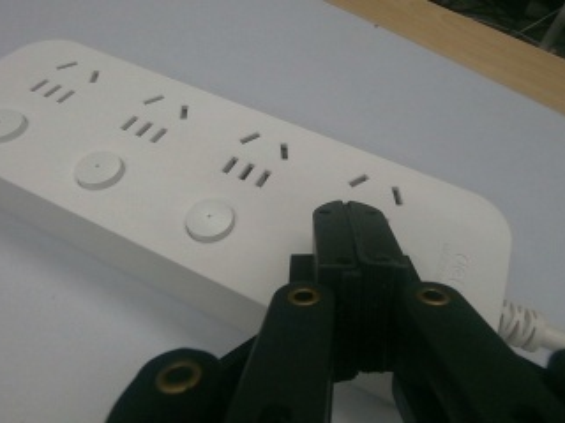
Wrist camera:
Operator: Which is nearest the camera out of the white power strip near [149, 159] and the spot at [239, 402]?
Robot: spot at [239, 402]
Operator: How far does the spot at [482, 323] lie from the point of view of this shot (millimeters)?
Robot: 61
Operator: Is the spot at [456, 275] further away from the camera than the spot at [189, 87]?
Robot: No
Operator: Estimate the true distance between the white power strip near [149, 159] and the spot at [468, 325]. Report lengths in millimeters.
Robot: 106
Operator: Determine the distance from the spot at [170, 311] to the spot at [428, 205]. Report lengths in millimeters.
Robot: 92
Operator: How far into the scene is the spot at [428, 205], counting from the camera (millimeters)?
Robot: 119
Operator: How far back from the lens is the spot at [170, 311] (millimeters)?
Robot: 131
